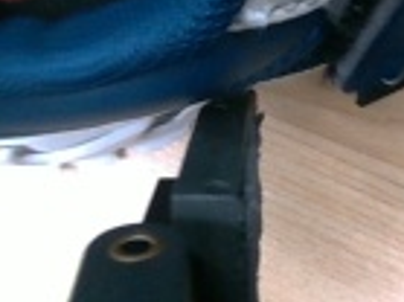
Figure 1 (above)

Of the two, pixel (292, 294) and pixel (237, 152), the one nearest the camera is pixel (237, 152).
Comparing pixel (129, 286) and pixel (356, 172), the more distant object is pixel (356, 172).
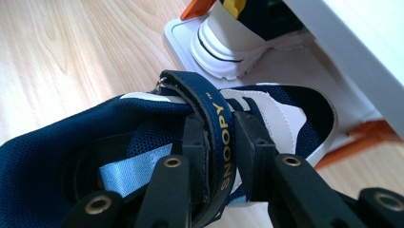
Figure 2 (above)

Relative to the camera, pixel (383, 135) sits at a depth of 6.4 inches.
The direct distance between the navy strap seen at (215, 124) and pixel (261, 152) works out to 1.0 inches.
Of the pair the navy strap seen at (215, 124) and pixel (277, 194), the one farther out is the navy strap seen at (215, 124).
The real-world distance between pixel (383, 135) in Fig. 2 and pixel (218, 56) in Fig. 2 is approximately 6.5 inches.
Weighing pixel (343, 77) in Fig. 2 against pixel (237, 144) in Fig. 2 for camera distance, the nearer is pixel (237, 144) in Fig. 2.
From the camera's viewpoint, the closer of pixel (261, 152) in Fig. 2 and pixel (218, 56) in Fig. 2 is pixel (261, 152) in Fig. 2.
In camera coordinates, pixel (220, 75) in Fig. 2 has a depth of 9.8 inches.
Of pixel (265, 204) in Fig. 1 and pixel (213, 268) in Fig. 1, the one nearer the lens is pixel (213, 268) in Fig. 1.
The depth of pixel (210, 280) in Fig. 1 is 3.0 inches.
